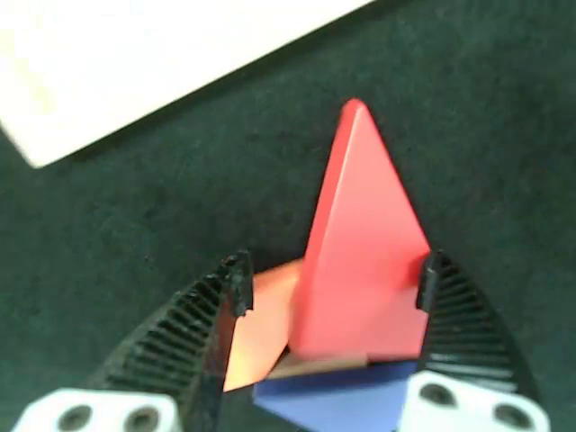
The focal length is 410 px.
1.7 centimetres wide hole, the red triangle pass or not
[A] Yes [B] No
B
